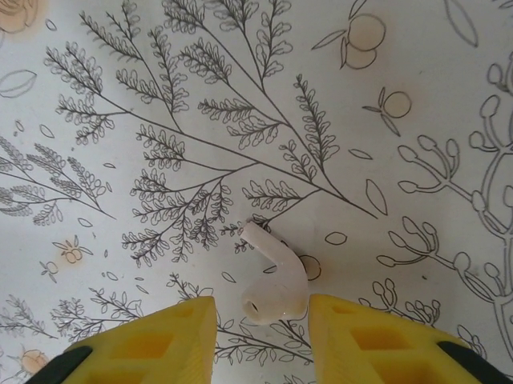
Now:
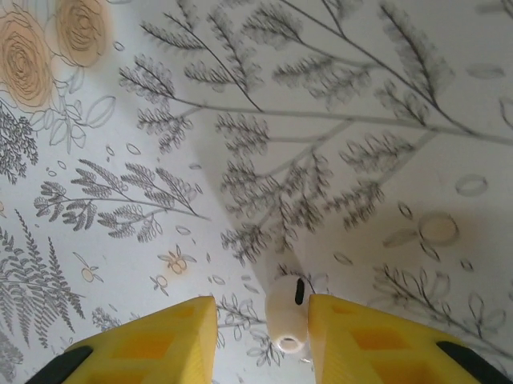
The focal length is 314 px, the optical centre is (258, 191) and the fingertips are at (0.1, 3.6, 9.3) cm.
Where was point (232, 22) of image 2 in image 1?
[171, 44]
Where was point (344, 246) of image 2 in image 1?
[231, 267]
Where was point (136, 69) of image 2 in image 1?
[66, 54]
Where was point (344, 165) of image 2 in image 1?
[244, 198]
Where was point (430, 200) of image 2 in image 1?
[304, 242]
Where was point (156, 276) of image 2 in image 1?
[47, 261]
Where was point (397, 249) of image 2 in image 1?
[273, 276]
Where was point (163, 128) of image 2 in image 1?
[83, 120]
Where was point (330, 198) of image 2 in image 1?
[227, 223]
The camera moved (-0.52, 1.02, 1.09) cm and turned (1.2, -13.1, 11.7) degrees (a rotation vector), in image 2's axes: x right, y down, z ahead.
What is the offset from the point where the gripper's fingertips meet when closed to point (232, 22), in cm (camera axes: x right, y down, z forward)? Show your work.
In image 1: (171, 44)
Lens distortion: small
Corrected for the turn = (171, 44) rotated by (-1.2, 13.1, -11.7) degrees = (219, 71)
Shift in y = 71 - 22 = 49 px
Pixels from centre = 71 - 191 = -120 px
Depth = (focal length * move down - pixels from centre * move ahead) / shift = (314 * 1.02 - (-120) * 1.09) / 49 = (320.28 - (-130.8)) / 49 = 451.08 / 49 = 9.2 cm
Right of the camera = (x - centre x) * depth / focal length = (232 - 258) * 9.2 / 314 = -0.8 cm
Down from the camera = (y - centre y) * depth / focal length = (22 - 191) * 9.2 / 314 = -5.0 cm
From the fingertips = (right, down, depth) - fingertips = (-0.8, -5.0, 9.2) - (0.1, 3.6, 9.3) = (-0.9, -8.6, -0.1) cm
Between the fingers? no
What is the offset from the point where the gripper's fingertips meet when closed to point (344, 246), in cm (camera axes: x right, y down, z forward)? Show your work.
In image 1: (231, 267)
Lens distortion: small
Corrected for the turn = (231, 267) rotated by (-1.2, 13.1, -11.7) degrees = (320, 272)
Shift in y = 272 - 246 = 26 px
Pixels from centre = 272 - 191 = 81 px
Depth = (focal length * move down - pixels from centre * move ahead) / shift = (314 * 1.02 - 81 * 1.09) / 26 = (320.28 - 88.29) / 26 = 231.99 / 26 = 8.9 cm
Right of the camera = (x - centre x) * depth / focal length = (344 - 258) * 8.9 / 314 = 2.4 cm
Down from the camera = (y - centre y) * depth / focal length = (246 - 191) * 8.9 / 314 = 1.6 cm
From the fingertips = (right, down, depth) - fingertips = (2.4, 1.6, 8.9) - (0.1, 3.6, 9.3) = (2.3, -2.0, -0.4) cm
Between the fingers? no
